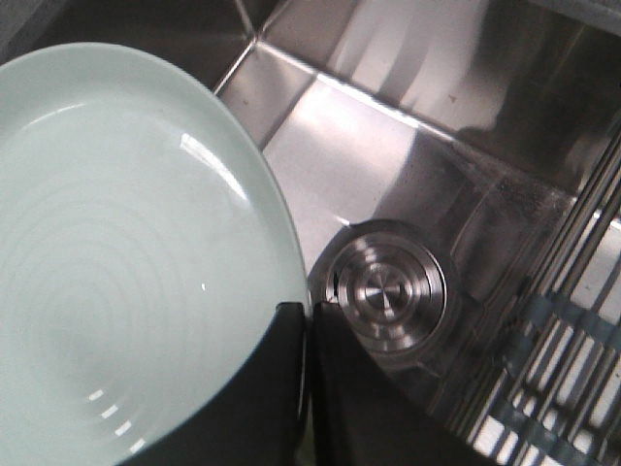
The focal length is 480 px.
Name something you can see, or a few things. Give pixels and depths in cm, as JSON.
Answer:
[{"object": "drain", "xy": [385, 288], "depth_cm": 42.2}]

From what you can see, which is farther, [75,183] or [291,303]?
[75,183]

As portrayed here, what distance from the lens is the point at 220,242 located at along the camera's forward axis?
0.533ft

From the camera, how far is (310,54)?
50.6 cm

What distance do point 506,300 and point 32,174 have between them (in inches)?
13.82

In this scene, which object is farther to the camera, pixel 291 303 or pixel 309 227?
pixel 309 227

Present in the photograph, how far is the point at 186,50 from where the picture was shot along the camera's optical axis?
47.4 centimetres

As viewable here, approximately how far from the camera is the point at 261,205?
0.16m

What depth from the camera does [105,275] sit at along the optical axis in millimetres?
168

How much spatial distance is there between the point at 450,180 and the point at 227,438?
41.8 centimetres

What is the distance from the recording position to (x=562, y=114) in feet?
1.26

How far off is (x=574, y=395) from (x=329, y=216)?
0.24 m

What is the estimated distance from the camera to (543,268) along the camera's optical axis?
0.844 ft

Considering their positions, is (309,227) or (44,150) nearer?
(44,150)

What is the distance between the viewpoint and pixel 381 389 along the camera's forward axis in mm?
79

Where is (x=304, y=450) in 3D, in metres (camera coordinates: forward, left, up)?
(0.152, 0.002, -0.073)

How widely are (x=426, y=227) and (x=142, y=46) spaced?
0.30 m

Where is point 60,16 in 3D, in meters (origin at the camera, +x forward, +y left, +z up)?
(0.357, 0.184, 0.149)
